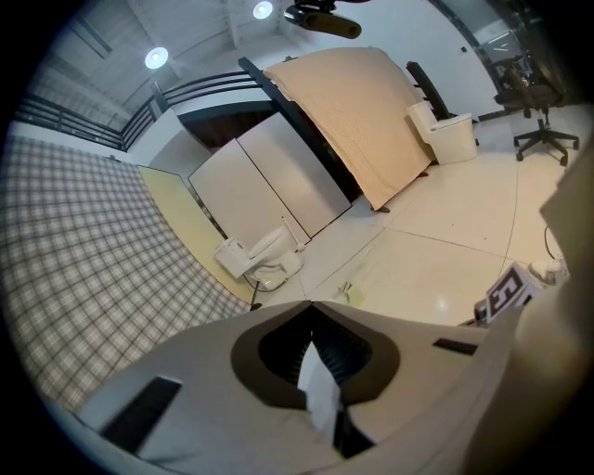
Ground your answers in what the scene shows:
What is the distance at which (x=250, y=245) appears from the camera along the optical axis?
5.567 feet

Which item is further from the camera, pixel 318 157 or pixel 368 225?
pixel 318 157

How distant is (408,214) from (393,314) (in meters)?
0.81

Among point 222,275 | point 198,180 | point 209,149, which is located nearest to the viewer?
point 222,275

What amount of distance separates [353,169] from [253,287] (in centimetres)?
152.0

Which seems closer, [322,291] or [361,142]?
[322,291]

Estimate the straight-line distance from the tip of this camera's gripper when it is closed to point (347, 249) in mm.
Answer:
1065

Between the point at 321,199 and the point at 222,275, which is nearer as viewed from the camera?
the point at 222,275

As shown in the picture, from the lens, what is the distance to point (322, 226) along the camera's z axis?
180.9 cm

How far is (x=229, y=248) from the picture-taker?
109.2 centimetres

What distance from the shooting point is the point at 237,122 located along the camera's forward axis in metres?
1.84

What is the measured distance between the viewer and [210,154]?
6.985ft

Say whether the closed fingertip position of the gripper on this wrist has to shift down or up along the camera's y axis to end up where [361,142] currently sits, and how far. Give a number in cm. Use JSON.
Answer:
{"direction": "up", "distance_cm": 92.7}

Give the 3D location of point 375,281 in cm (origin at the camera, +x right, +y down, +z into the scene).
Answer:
(38.2, 24.7, 67.4)

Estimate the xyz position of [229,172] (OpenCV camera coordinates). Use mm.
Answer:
(-913, -784, 1532)

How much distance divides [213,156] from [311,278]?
6.096ft

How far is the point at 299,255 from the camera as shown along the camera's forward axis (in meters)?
1.63

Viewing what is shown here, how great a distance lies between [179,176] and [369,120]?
222.9 cm

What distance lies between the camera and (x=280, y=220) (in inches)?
67.44

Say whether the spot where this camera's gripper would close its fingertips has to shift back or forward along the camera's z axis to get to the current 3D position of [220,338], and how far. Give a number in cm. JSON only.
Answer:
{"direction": "back", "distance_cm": 5.5}

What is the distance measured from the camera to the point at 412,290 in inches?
19.45

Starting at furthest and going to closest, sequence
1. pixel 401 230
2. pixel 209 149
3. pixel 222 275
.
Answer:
1. pixel 209 149
2. pixel 222 275
3. pixel 401 230

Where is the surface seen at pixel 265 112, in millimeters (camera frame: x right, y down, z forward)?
(-563, -1845, 1667)

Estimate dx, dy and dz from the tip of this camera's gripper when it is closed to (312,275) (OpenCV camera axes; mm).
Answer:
(65, 273, 1000)

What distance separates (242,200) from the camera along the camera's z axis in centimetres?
161.0

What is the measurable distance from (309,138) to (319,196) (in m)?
0.78

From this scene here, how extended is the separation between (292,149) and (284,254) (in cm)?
130.5
